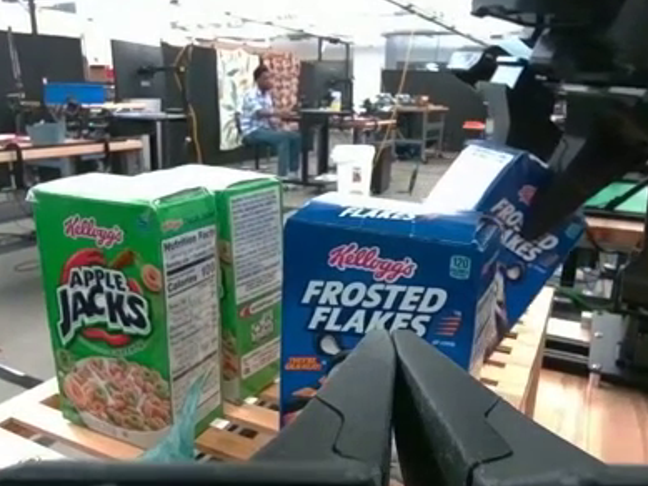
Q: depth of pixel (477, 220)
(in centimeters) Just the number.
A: 18.8
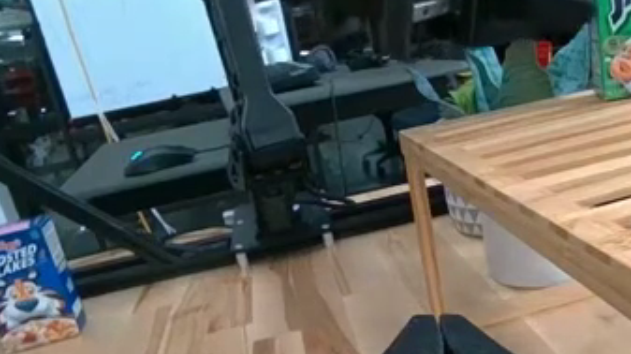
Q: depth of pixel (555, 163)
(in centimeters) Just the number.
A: 29.2
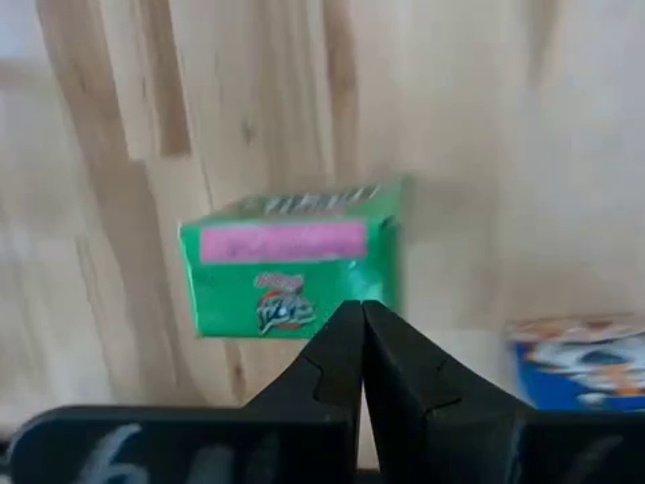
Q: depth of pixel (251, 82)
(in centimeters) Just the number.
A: 25.3
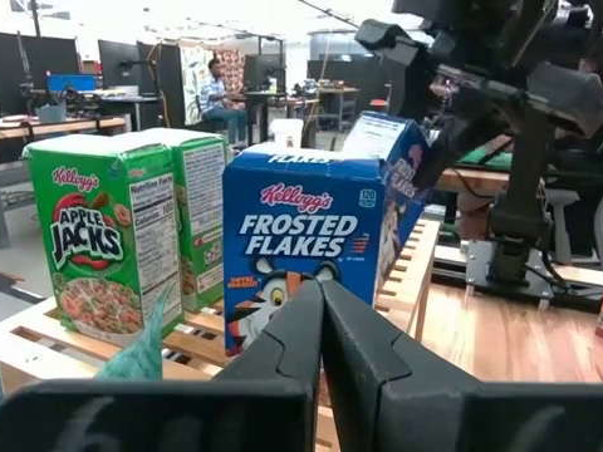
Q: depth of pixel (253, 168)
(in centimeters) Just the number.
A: 18.7
